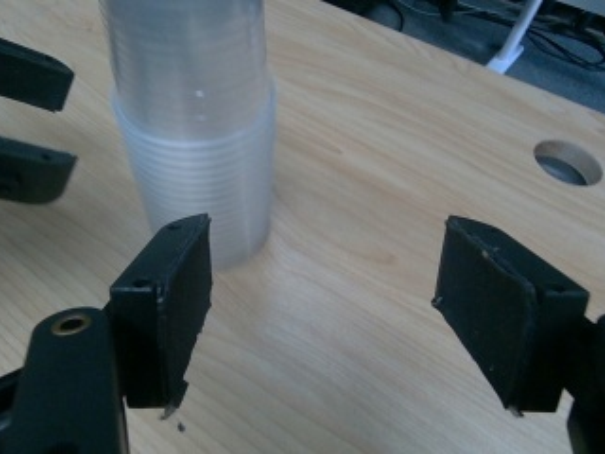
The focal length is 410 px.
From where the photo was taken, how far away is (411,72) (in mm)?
375

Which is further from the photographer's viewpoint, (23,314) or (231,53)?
(23,314)

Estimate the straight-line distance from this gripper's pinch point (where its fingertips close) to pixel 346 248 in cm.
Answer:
14.0

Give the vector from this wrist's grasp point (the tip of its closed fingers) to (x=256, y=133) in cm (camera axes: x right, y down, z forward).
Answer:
(-2.3, -4.5, 5.8)

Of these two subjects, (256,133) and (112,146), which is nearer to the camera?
(256,133)

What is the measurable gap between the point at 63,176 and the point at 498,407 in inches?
8.71

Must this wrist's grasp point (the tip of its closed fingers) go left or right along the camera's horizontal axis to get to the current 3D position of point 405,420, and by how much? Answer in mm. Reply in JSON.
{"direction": "right", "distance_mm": 44}

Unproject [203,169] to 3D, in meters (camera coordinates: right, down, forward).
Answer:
(-0.041, -0.024, 0.169)

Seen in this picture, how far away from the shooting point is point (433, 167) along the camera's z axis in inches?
11.91

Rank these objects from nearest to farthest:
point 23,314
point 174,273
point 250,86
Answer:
point 174,273 → point 250,86 → point 23,314

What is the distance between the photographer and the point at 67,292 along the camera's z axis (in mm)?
215

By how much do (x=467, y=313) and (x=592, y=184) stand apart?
29.2cm

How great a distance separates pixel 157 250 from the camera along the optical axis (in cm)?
8.0

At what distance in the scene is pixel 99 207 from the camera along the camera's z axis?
0.251 metres

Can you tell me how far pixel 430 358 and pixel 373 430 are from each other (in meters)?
0.048

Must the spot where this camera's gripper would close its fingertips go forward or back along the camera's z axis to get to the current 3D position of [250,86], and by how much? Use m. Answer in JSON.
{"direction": "forward", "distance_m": 0.043}

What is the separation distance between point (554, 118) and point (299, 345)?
29.8 centimetres

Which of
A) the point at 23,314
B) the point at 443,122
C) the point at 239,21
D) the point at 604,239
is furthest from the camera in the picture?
the point at 443,122

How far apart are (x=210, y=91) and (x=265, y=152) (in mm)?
46

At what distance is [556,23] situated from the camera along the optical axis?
1.725m

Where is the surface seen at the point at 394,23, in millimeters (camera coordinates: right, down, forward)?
(367, -819, 1663)

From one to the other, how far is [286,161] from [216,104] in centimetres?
14.4

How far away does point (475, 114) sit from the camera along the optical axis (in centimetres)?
34.6

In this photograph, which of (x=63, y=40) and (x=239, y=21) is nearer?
(x=239, y=21)

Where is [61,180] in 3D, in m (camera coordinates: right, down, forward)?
(-0.093, -0.018, 0.154)

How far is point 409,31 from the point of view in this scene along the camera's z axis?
5.393 feet

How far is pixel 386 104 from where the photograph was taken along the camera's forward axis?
1.123ft
